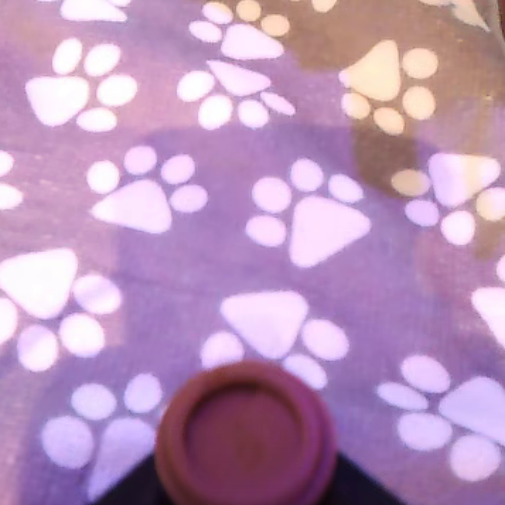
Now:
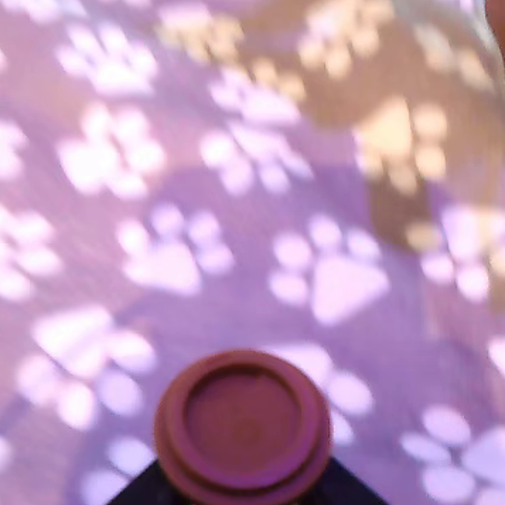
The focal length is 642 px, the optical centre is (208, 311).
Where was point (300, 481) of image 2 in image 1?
on the gripper
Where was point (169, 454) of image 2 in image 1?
on the gripper
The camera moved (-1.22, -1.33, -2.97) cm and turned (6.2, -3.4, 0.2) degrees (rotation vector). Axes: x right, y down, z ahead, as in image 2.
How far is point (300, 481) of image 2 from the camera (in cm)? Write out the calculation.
Match in image 1: it moves with the camera, so can't triangulate
Estimated depth ≈ 9.5 cm
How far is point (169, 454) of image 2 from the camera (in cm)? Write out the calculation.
Match in image 1: it moves with the camera, so can't triangulate
Estimated depth ≈ 9.8 cm
